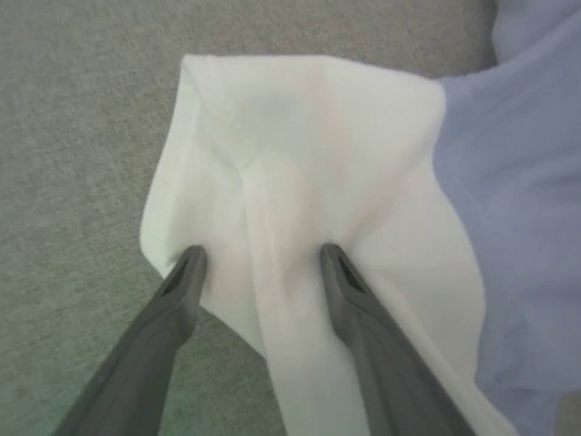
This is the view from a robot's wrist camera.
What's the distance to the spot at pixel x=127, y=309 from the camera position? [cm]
From the viewpoint of this photo, the spot at pixel x=127, y=309 is 9.2 cm away.
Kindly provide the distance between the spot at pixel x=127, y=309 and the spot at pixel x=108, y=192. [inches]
From the spot at pixel x=127, y=309 to the spot at pixel x=108, y=192 it is 1.6 in.
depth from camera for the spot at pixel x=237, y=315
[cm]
The spot at pixel x=237, y=315 sits 9.7 cm from the camera.
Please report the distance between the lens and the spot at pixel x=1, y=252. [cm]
In this image, the depth of the spot at pixel x=1, y=252 is roughly 8.9 cm.
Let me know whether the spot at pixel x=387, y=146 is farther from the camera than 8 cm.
yep
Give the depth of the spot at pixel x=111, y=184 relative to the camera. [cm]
The camera sees the spot at pixel x=111, y=184 at a depth of 10.1 cm.
